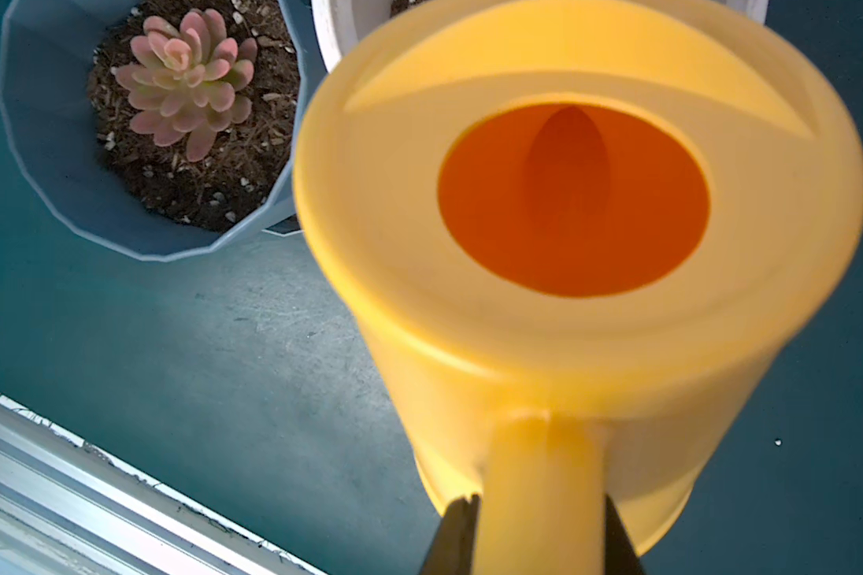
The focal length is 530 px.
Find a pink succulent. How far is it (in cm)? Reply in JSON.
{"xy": [190, 73], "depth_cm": 24.5}
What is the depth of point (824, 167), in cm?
7.8
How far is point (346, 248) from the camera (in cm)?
6.9
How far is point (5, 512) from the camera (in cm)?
39.5
